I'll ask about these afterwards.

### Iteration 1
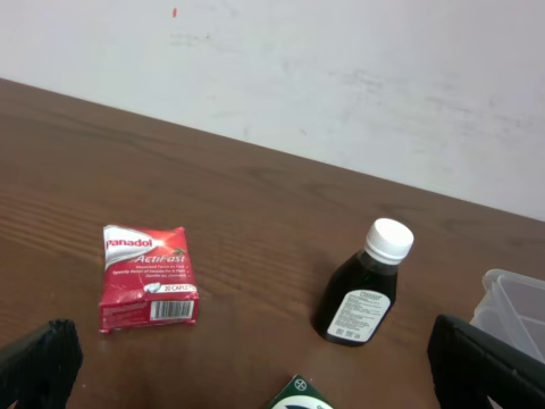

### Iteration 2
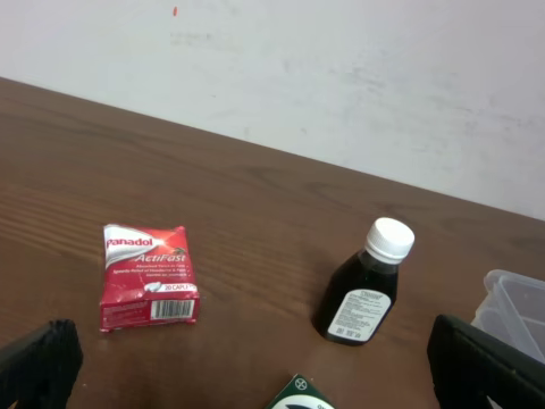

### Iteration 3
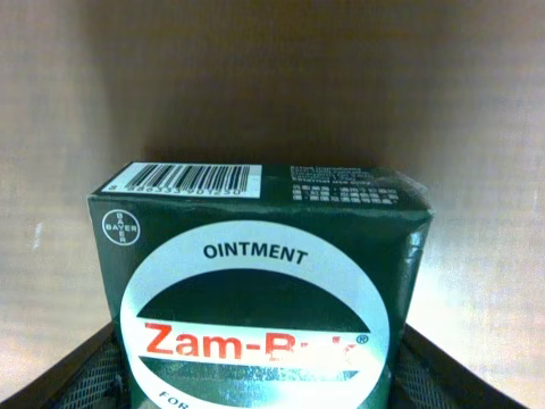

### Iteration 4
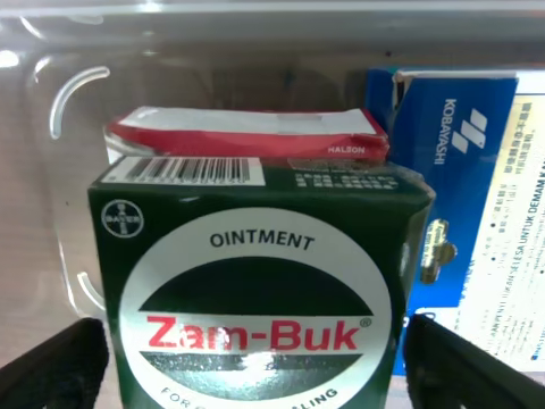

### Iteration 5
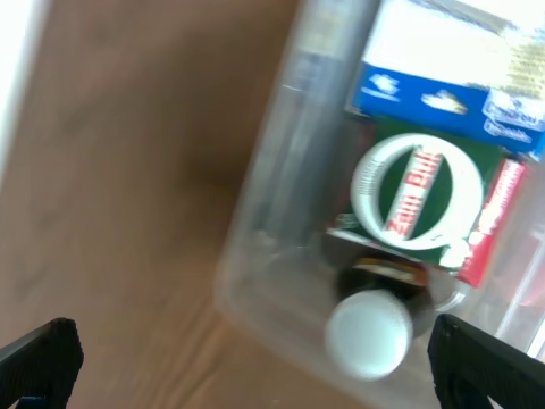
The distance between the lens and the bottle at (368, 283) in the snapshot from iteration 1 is 276 mm.
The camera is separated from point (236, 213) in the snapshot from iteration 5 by 313 mm.
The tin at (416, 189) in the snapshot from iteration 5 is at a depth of 199 mm.
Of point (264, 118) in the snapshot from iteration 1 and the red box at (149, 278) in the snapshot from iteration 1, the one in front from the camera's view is the red box at (149, 278) in the snapshot from iteration 1.
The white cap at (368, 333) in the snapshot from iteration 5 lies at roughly 155 mm from the camera.
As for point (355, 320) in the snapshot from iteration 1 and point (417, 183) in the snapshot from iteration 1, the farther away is point (417, 183) in the snapshot from iteration 1.
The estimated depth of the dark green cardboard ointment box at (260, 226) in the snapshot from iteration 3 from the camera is 63 mm.
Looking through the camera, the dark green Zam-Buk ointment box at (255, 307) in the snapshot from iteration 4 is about 75 mm away.
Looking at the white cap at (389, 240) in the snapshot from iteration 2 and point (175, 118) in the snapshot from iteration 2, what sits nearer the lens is the white cap at (389, 240) in the snapshot from iteration 2.
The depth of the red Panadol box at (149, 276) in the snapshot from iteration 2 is 269 mm.
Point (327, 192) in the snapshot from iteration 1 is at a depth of 536 mm.
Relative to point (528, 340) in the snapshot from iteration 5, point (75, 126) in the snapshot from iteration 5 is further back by 163 mm.
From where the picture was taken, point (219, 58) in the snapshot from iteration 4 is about 118 mm away.
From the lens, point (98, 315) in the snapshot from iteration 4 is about 152 mm away.
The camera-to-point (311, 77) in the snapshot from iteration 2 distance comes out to 556 mm.
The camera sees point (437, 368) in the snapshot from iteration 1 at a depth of 95 mm.
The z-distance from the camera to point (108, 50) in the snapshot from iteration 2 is 560 mm.
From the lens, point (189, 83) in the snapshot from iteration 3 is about 83 mm away.
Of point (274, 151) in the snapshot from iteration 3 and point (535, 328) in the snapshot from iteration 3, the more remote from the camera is point (535, 328) in the snapshot from iteration 3.
